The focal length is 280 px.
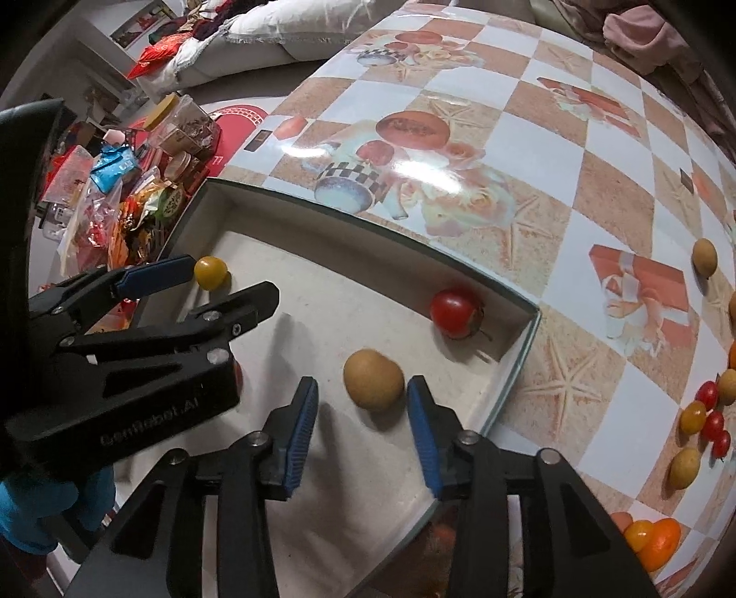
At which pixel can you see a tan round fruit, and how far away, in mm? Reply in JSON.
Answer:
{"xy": [374, 385], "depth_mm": 108}

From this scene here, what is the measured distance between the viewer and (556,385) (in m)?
0.112

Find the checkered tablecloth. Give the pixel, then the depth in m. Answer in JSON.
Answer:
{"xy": [543, 138], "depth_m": 0.136}

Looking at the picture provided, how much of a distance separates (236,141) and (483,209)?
2.034 feet

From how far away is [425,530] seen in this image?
0.373ft

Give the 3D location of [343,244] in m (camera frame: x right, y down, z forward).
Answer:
(-0.010, -0.038, 0.150)

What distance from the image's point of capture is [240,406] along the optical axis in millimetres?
150

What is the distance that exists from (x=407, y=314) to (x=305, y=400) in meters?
0.066

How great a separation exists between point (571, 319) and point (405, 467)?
11.2 cm

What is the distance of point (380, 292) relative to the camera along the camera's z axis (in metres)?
0.143

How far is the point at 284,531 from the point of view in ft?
0.417

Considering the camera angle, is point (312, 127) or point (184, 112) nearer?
point (312, 127)

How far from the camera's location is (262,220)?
0.175 metres

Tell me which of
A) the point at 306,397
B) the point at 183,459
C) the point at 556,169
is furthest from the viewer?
the point at 556,169

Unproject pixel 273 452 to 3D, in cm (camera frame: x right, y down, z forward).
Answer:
(-2.6, 4.0, 7.2)

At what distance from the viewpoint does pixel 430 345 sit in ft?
0.433

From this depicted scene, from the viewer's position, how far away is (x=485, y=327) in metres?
0.126

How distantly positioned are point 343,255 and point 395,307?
4.1cm

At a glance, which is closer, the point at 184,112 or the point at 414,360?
the point at 414,360
